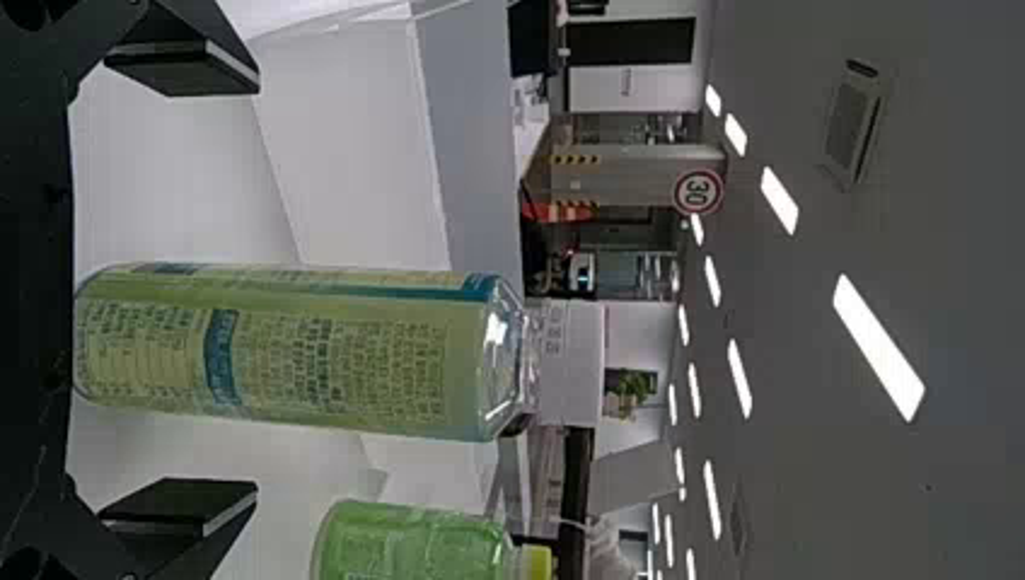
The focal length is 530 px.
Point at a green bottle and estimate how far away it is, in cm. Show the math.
Pixel: (383, 542)
Endpoints: (317, 540), (508, 540)
Apparent span = 508 - 317 = 191 px
Actual span ~ 12.3 cm
Distance = focal length * actual span / apparent span = 530 * 12.3 / 191 = 34.1 cm
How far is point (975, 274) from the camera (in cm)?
252.2
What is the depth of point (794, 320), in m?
4.704
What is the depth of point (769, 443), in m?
5.126
